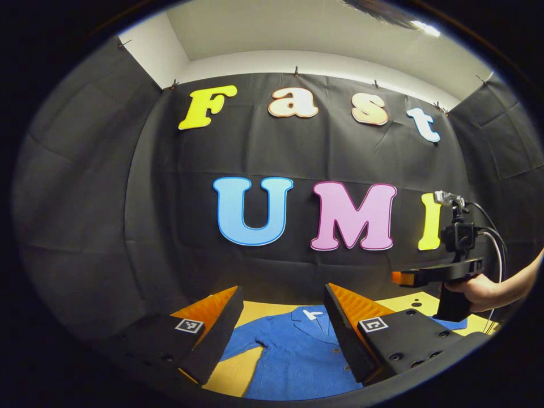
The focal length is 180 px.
If I'm looking through this camera, how far away is the black cloth wall seen at (315, 153) (cm)? Just the number. 85.2
the depth at the spot at (430, 147) (cm)? Just the number. 80.1
Of the spot at (419, 191) and the spot at (227, 91), which one is farther from the camera? spot at (227, 91)
Find the real distance, not the image one, between the black cloth wall seen at (315, 153) and the spot at (394, 138). [cm] Just the number. 52.7
How far is the spot at (336, 96) from where the picture was taken (cm)? Just the number. 89.8
Could you estimate how far the spot at (200, 111) is from the camera (cm)? Just the number. 91.7
Guess how far the spot at (394, 138) is from the lens. [cm] Just the number. 83.4
I want to know how far the spot at (382, 168) is from the camera. [cm] Just the number. 82.2
